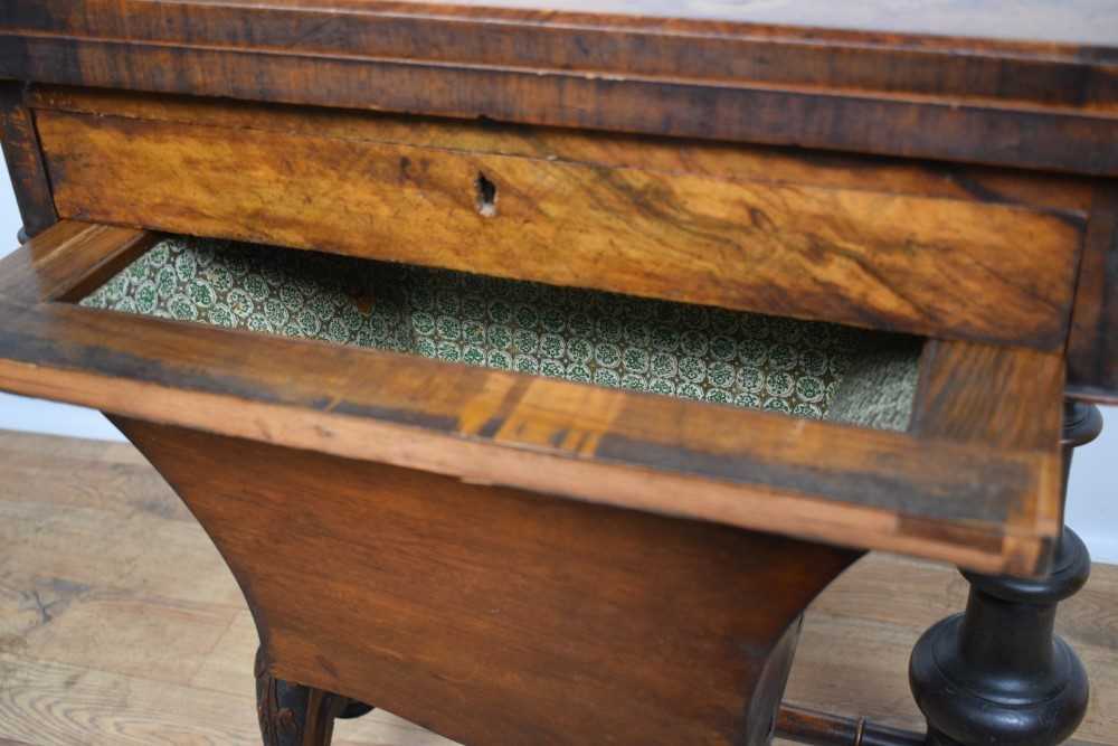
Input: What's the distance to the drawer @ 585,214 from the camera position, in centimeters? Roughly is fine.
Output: Roughly 87 cm.
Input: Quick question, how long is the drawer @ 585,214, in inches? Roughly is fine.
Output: Roughly 19 in.
